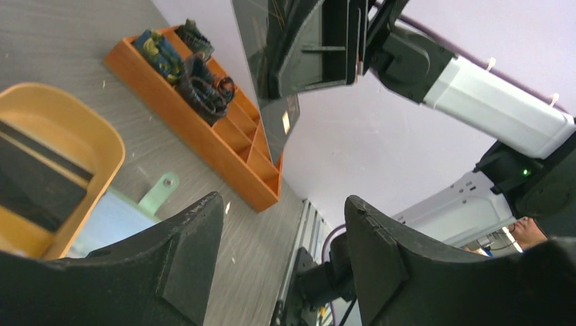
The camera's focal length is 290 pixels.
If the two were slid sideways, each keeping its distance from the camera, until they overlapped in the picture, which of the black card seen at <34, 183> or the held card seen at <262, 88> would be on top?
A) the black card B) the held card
B
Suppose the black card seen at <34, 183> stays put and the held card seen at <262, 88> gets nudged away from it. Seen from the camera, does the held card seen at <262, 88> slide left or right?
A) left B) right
B
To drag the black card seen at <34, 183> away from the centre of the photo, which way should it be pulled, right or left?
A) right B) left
B
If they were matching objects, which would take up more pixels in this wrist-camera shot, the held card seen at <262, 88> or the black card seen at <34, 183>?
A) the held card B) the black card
A
